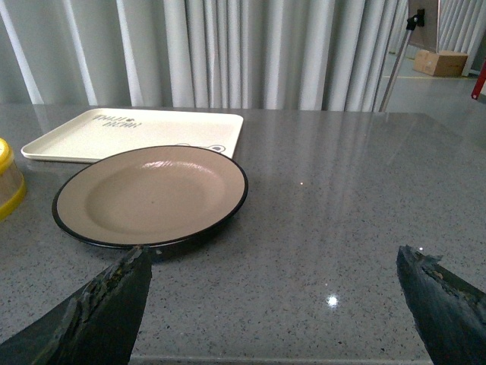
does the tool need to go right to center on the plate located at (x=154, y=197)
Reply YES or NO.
NO

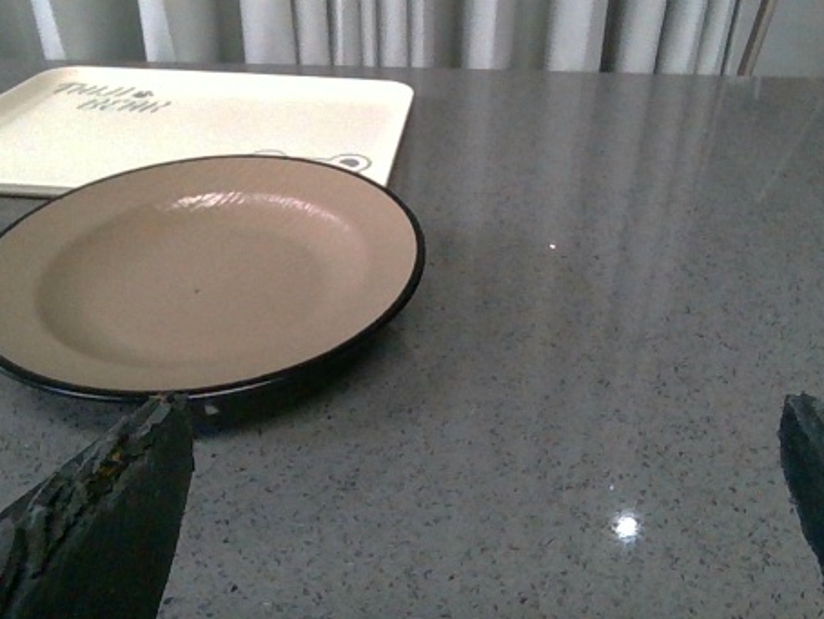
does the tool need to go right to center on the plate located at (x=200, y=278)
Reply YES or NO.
NO

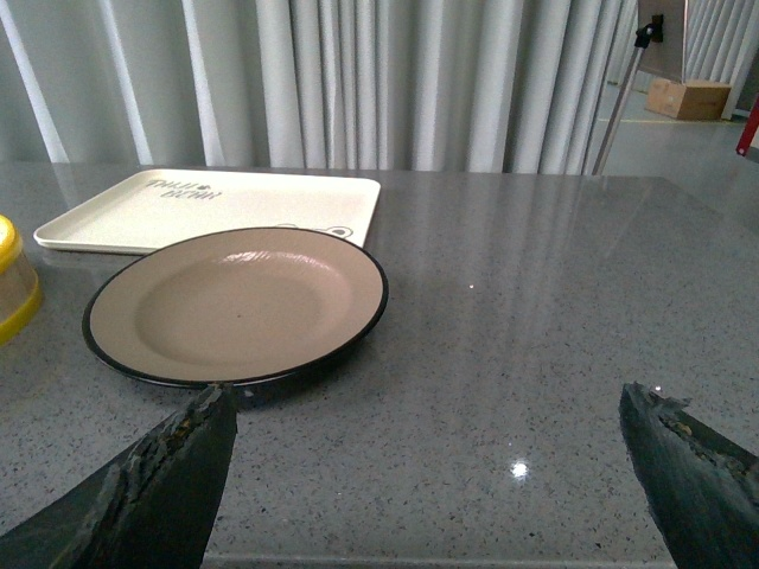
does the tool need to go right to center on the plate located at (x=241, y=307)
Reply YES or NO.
NO

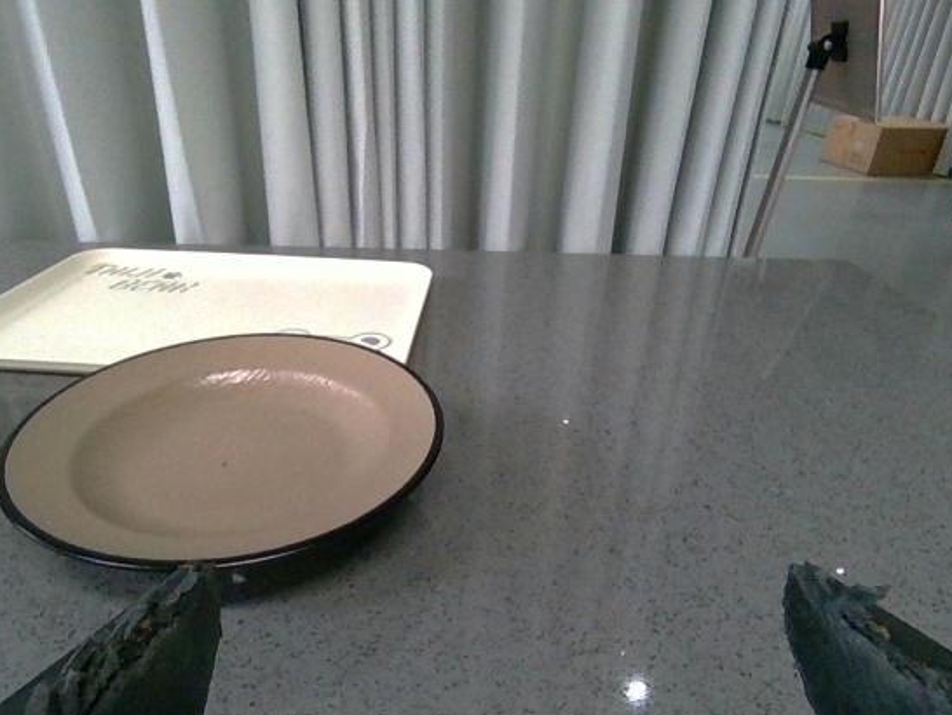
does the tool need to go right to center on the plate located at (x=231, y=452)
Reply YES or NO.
NO

